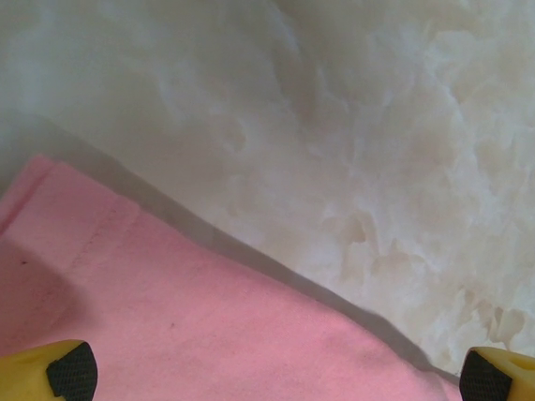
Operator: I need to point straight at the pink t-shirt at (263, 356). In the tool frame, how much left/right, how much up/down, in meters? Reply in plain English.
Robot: The gripper should go 0.006 metres left and 0.040 metres down.
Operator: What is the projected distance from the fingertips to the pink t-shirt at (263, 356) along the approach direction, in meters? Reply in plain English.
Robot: About 0.041 metres, forward only.
